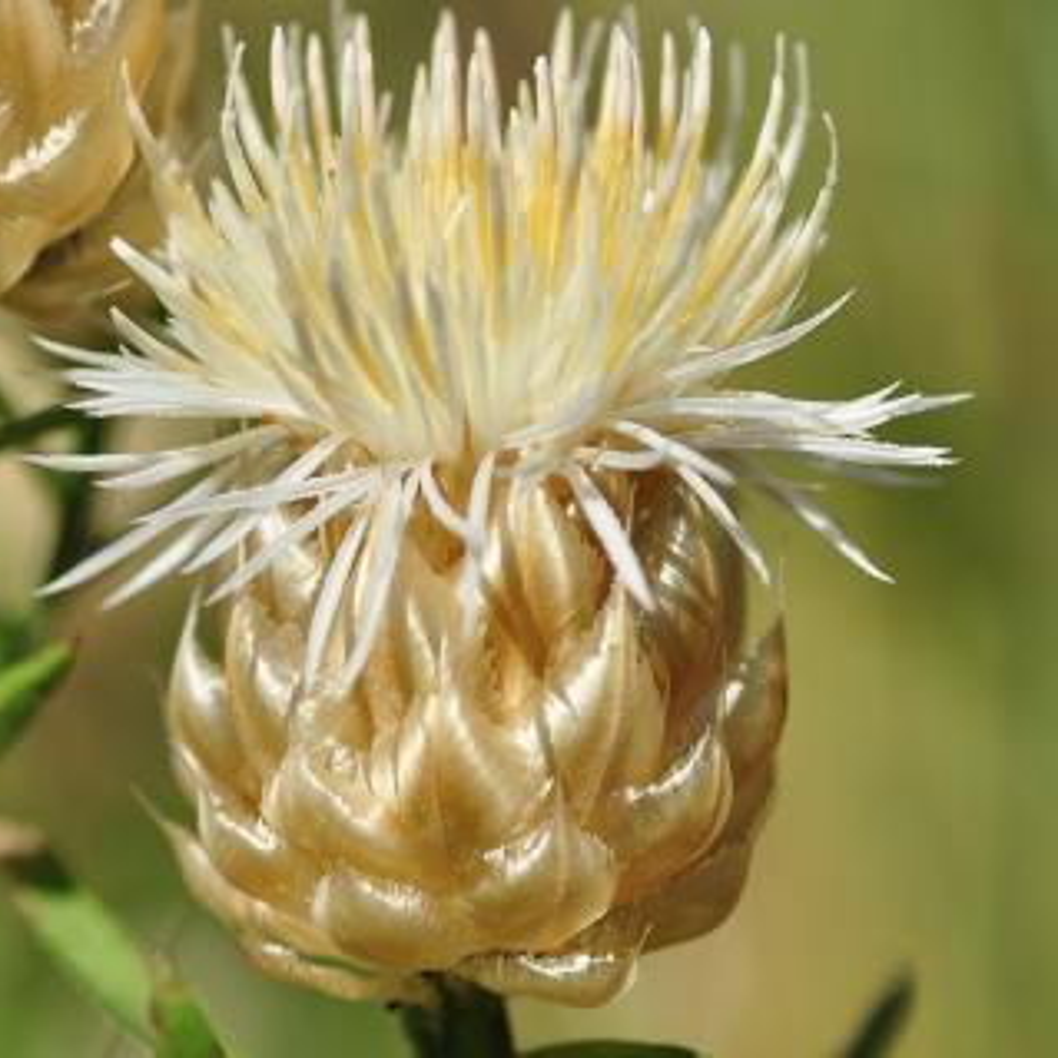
(1) Tell me the distance from the viewpoint to point column 475, row 814. Answer in centimeters.
Solution: 11.5
(2) Please verify whether the lens is less than 5.3 cm from point column 588, row 575.
Solution: no
(3) Give me the depth of the white flower head. Answer in centimeters.
Solution: 11.7
(4) Straight-line distance, the white flower head at column 475, row 316 to the flower at column 475, row 505, in centimeters?
Solution: 0.6
(5) Give me the range from the camera to the flower at column 475, row 505. Answer in centimeters.
Solution: 11.5
